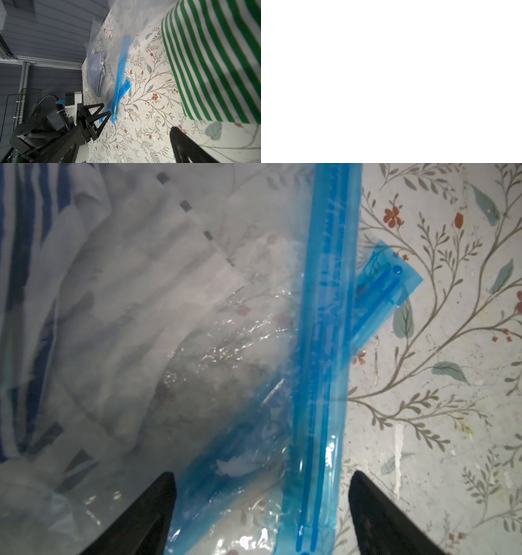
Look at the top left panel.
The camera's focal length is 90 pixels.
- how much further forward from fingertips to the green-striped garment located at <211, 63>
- 40mm
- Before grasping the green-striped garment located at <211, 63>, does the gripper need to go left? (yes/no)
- No
